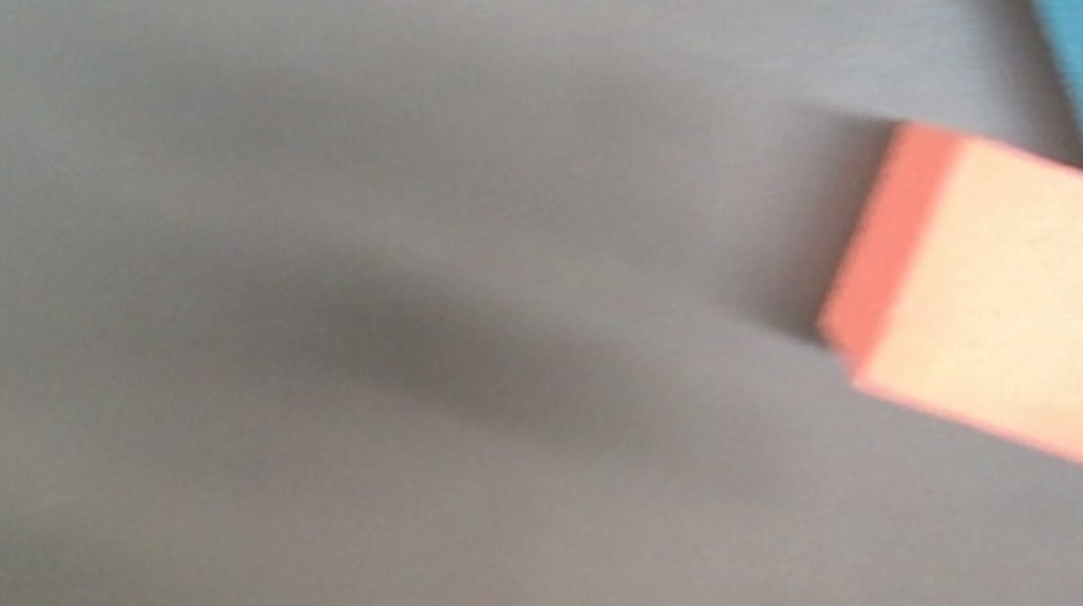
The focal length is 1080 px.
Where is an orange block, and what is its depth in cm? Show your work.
Location: (1015, 294)
Edge pixels: (971, 423), (1062, 168)
Size in pixels = √((1062 − 971)² + (423 − 168)²) = 271 px
Actual size ≈ 5.9 cm
Depth = focal length × actual size ÷ size in pixels = 1080 × 5.9 ÷ 271 = 23.5 cm
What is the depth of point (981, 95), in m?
0.281
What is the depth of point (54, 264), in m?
0.306
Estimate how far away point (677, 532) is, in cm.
31.4
